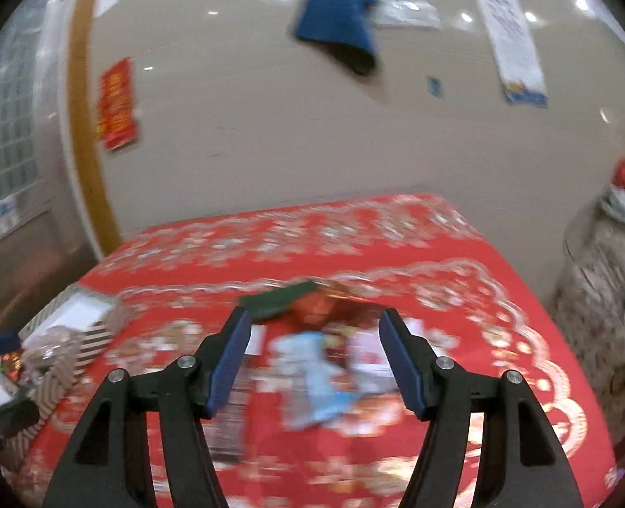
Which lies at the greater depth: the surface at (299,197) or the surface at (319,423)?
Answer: the surface at (299,197)
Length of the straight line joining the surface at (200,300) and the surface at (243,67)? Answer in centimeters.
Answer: around 53.0 cm
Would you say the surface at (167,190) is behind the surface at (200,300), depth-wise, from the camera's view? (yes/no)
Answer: yes
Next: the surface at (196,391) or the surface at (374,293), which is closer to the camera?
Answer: the surface at (196,391)
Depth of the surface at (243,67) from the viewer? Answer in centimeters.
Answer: around 47.0 cm
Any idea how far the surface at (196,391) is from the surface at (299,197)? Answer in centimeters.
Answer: around 58.1 cm
